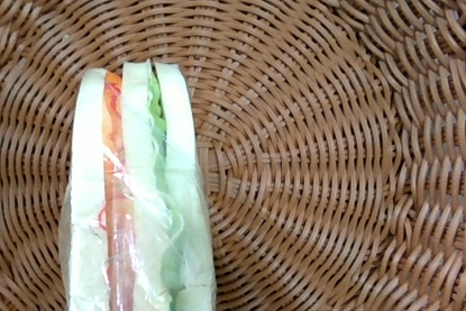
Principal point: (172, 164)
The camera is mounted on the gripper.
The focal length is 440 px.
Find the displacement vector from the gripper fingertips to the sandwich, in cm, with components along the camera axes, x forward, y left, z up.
[-1.9, -0.1, 1.7]
